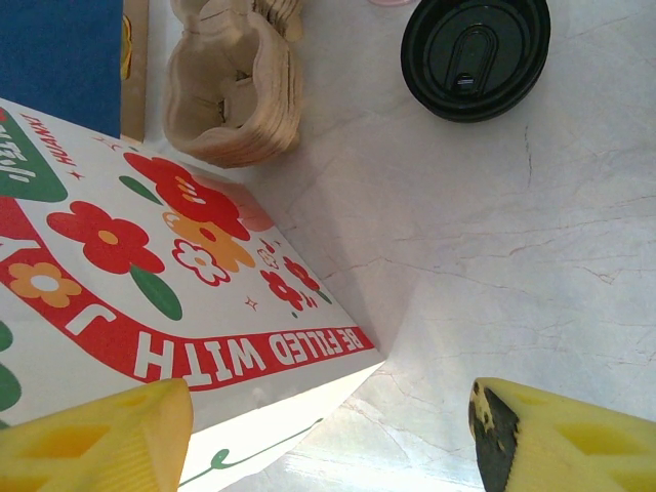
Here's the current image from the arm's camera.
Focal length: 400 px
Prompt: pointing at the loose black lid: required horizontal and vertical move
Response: 9.8 cm to the right and 7.2 cm up

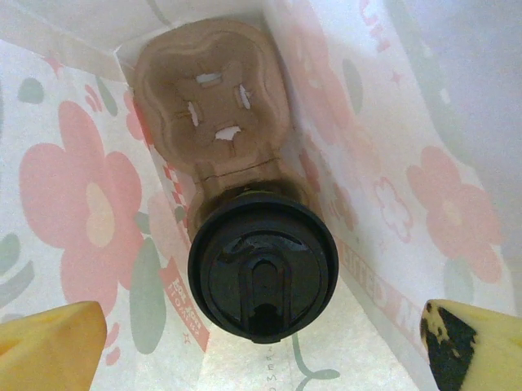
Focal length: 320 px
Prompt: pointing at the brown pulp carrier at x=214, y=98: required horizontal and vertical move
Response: 4.0 cm to the left and 2.7 cm up

